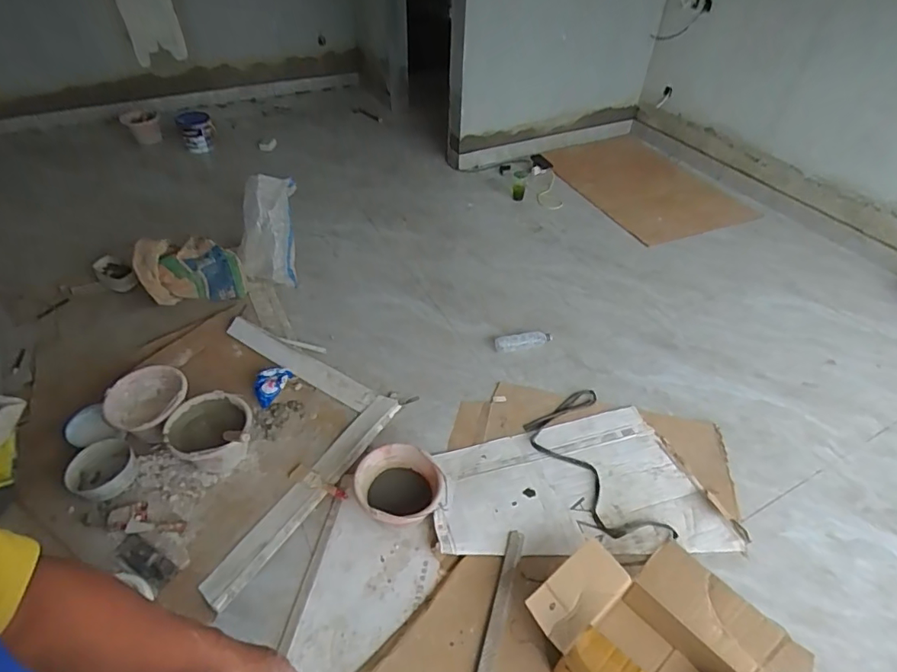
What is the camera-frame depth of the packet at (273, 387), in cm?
183.3
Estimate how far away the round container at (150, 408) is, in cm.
166.7
